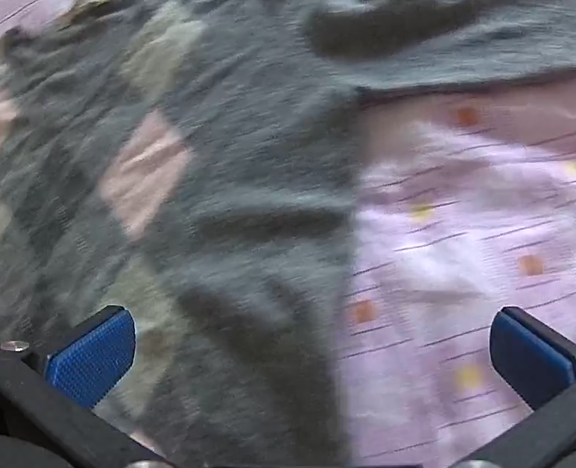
The z-distance from the camera to the surface at (x=168, y=45) is 363 mm.
The surface at (x=407, y=18) appears at a camera distance of 296 mm.
Looking at the surface at (x=132, y=226) and the surface at (x=557, y=137), the one further back is the surface at (x=132, y=226).
As far as I can tell, the surface at (x=291, y=359) is 250 mm from the camera.
The distance from the camera to the surface at (x=441, y=105) is 277 mm.
